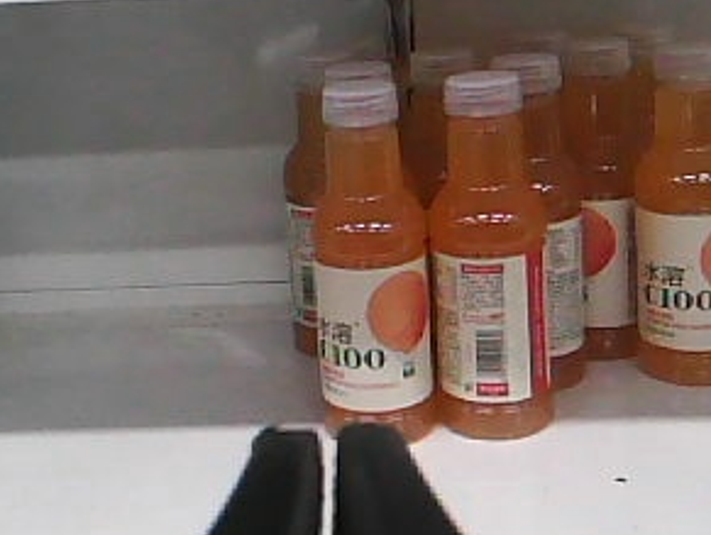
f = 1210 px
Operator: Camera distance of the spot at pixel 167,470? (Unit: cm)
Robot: 65.2 centimetres, roughly.
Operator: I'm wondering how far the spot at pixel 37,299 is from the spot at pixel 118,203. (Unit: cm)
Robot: That's roughly 9.6 centimetres.
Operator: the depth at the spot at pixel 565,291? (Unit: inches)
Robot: The depth is 27.0 inches.
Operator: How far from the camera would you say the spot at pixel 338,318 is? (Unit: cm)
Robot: Approximately 64.5 centimetres.
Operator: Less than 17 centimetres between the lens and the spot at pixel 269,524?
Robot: Yes
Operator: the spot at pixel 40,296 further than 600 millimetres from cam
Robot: Yes
